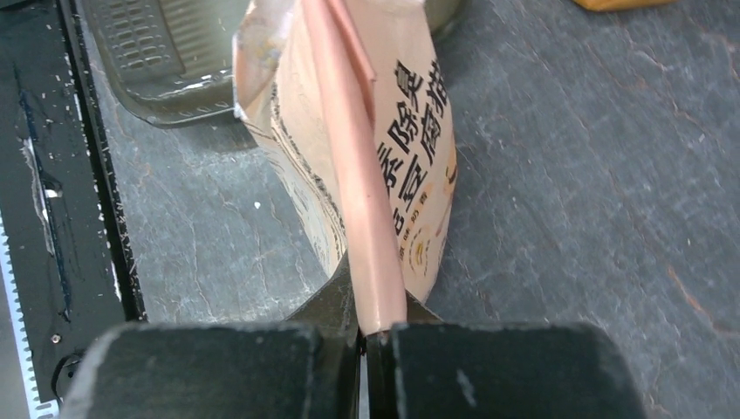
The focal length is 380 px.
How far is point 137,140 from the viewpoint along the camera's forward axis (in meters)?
0.42

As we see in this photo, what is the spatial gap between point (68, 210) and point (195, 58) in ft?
0.78

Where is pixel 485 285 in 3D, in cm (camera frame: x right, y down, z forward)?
(11.9, 7.7, 38.2)

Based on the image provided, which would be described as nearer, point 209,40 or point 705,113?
point 209,40

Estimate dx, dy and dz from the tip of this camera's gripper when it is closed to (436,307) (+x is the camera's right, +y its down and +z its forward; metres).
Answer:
(0.072, 0.082, 0.235)

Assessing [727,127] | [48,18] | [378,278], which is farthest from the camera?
[48,18]

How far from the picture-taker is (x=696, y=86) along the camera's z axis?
0.38 metres

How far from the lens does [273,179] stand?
404mm

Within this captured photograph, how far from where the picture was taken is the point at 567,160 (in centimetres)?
38.2

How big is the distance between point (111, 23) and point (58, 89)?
148mm

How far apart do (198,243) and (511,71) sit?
1.250 ft

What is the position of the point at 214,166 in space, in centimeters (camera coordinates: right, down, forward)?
(-16.8, -4.8, 41.0)

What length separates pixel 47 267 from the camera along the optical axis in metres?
0.41

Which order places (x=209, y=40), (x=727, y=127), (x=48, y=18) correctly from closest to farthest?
(x=209, y=40) < (x=727, y=127) < (x=48, y=18)

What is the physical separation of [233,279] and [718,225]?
496 millimetres

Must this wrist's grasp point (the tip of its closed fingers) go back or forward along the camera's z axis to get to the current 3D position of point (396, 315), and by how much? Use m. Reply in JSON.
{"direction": "back", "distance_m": 0.069}

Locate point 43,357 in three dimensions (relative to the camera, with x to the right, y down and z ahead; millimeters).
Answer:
(-356, 161, 408)

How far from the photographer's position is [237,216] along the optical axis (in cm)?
40.5

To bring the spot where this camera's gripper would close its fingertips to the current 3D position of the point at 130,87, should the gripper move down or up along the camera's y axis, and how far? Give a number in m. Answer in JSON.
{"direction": "up", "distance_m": 0.128}

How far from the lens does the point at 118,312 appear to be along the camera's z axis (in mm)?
408

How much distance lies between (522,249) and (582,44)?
0.729 feet

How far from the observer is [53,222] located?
418 millimetres

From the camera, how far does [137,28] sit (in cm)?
34.3

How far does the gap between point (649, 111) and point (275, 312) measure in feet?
1.44

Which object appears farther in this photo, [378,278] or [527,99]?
[527,99]

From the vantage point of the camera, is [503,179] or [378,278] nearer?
[378,278]

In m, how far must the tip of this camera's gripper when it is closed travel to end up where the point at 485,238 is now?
0.27
